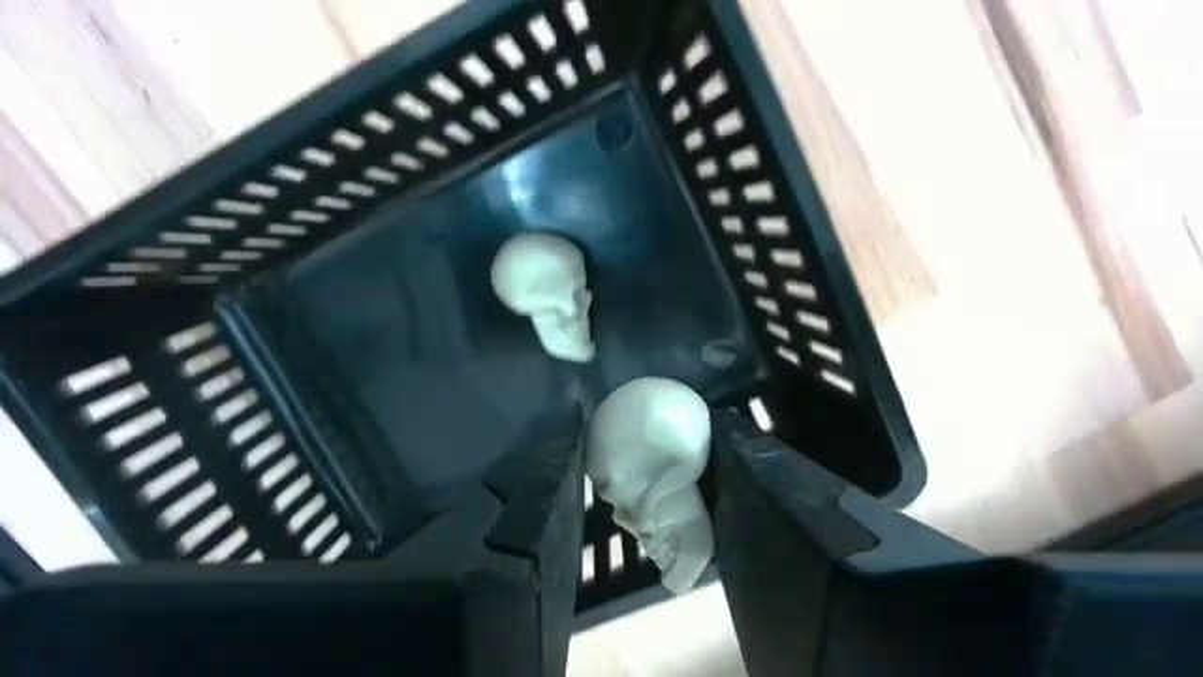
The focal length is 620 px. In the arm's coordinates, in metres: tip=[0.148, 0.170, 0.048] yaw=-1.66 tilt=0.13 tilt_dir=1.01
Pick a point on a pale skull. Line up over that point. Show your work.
Pale skull: at (651, 461)
Where the gripper would land: (658, 441)
Error right in the image ≈ -0.001 m
Error up in the image ≈ 0.002 m
Image right, in the arm's axes = (cos(yaw), sin(yaw)) = (cos(-1.66), sin(-1.66)) = (-0.089, -0.996)
Image up, in the arm's axes = (-sin(yaw), cos(yaw)) = (0.996, -0.089)
Move = error right · image right + error up · image up = -0.001 · (-0.089, -0.996) + 0.002 · (0.996, -0.089) = (0.002, 0.001) m
New position = tip + move = (0.148, 0.170) + (0.002, 0.001) = (0.150, 0.171) m
Length of the move = √(0.002² + 0.001²) = 0.002 m
Lined up before the move (within 0.02 m)? 0.002 < 0.02, so yes
